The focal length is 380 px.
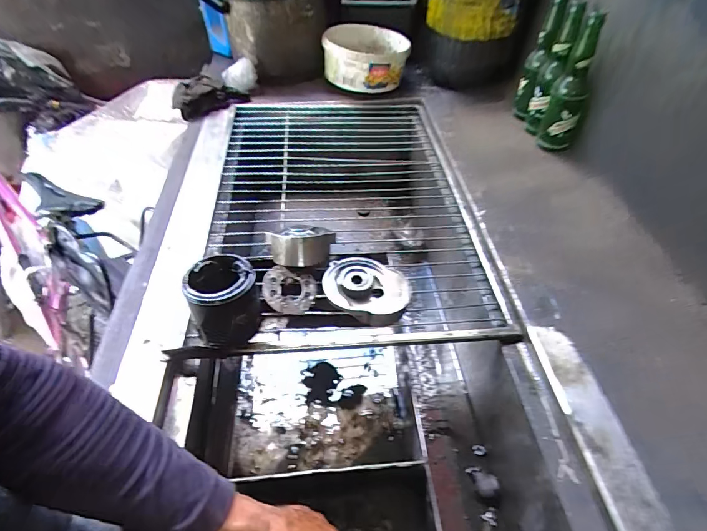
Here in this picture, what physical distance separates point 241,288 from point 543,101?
64.2cm

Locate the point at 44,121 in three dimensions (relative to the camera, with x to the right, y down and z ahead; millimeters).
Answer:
(-1021, -476, 1266)

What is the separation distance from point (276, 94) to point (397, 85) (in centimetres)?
29.6

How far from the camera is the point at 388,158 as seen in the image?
761 mm

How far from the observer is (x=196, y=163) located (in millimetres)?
728

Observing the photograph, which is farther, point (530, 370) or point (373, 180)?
point (373, 180)

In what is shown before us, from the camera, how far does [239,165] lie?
71.0 cm

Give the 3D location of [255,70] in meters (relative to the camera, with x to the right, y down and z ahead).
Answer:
(-0.224, -0.444, 0.873)

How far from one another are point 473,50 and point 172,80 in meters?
0.924

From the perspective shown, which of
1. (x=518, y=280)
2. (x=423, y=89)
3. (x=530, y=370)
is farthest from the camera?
(x=423, y=89)

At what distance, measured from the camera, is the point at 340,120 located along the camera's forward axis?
0.836 meters

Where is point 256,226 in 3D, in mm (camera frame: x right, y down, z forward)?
(-157, -63, 617)

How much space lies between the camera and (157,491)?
0.997ft

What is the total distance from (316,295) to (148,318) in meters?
0.243

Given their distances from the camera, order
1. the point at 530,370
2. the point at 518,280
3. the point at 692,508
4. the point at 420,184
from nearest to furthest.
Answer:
the point at 692,508, the point at 530,370, the point at 518,280, the point at 420,184

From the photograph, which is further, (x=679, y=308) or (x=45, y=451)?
(x=679, y=308)

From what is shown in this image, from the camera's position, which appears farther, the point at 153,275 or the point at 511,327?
the point at 153,275

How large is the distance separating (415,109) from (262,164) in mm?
381

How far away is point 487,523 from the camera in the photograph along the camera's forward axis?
51.1 centimetres

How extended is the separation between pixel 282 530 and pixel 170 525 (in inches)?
3.67

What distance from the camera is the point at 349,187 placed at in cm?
68.0

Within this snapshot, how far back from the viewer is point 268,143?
0.775 meters

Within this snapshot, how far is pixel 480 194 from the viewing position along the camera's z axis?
647 millimetres
